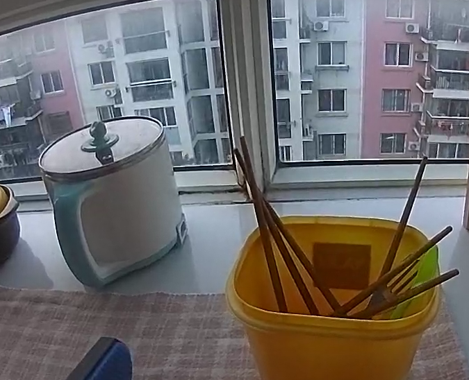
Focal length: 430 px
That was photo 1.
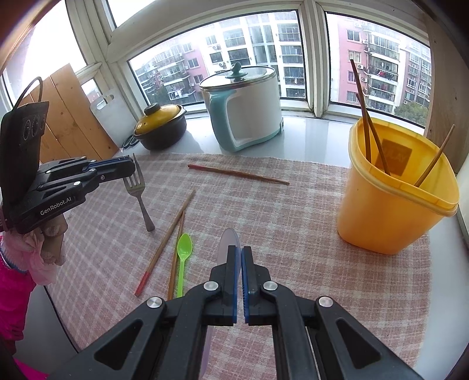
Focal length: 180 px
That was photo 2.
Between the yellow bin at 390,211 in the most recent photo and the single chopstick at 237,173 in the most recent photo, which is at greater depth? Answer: My answer is the single chopstick.
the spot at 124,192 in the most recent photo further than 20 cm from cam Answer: yep
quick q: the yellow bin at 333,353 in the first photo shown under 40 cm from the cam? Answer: yep
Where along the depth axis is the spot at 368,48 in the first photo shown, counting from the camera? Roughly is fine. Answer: That's 57 cm.
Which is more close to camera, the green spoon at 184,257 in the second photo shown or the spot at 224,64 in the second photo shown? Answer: That's the green spoon at 184,257 in the second photo shown.
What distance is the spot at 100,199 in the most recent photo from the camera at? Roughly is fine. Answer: It's roughly 41 cm from the lens.
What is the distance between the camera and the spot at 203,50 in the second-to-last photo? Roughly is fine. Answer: Maybe 61 cm.
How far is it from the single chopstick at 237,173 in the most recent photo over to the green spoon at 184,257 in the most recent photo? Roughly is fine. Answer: That's roughly 18 cm.
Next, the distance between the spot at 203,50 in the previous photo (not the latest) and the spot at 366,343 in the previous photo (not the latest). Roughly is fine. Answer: I'd say 49 cm.
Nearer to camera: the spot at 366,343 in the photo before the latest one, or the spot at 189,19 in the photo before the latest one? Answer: The spot at 366,343 in the photo before the latest one.
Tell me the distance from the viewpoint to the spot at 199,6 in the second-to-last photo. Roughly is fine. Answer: The spot at 199,6 in the second-to-last photo sits about 57 cm away.
